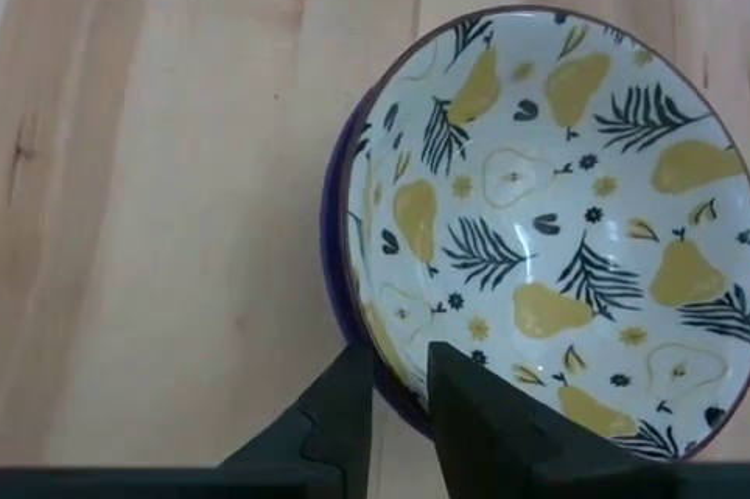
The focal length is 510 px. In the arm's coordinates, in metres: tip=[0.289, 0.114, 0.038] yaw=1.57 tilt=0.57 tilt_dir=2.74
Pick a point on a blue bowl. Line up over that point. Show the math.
Blue bowl: pixel (399, 395)
Going straight down, the gripper lands at: (399, 357)
Gap right in the picture ~ -0.001 m
Gap up in the picture ~ -0.008 m
Picture right, in the arm's axes = (cos(yaw), sin(yaw)) = (cos(1.57), sin(1.57)) = (0.001, 1.000)
Picture up, in the arm's axes = (-sin(yaw), cos(yaw)) = (-1.000, 0.001)
Move = gap right * picture right + gap up * picture up = -0.001 * (0.001, 1.000) + (-0.008) * (-1.000, 0.001) = (0.008, -0.001) m
Target = tip + move = (0.289, 0.114) + (0.008, -0.001) = (0.297, 0.113) m
Length of the move = sqrt(0.008**2 + (-0.001)**2) = 0.008 m
Lined up to begin with (within 0.02 m)? 0.008 < 0.02, so yes
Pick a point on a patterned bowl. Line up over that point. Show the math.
Patterned bowl: pixel (554, 237)
Going straight down, the gripper lands at: (399, 357)
Gap right in the picture ~ 0.057 m
Gap up in the picture ~ 0.035 m
Picture right, in the arm's axes = (cos(yaw), sin(yaw)) = (cos(1.57), sin(1.57)) = (0.001, 1.000)
Picture up, in the arm's axes = (-sin(yaw), cos(yaw)) = (-1.000, 0.001)
Move = gap right * picture right + gap up * picture up = 0.057 * (0.001, 1.000) + 0.035 * (-1.000, 0.001) = (-0.035, 0.057) m
Target = tip + move = (0.289, 0.114) + (-0.035, 0.057) = (0.254, 0.171) m
Length of the move = sqrt((-0.035)**2 + 0.057**2) = 0.067 m
Lined up to begin with (within 0.02 m)? 0.067 >= 0.02, so no
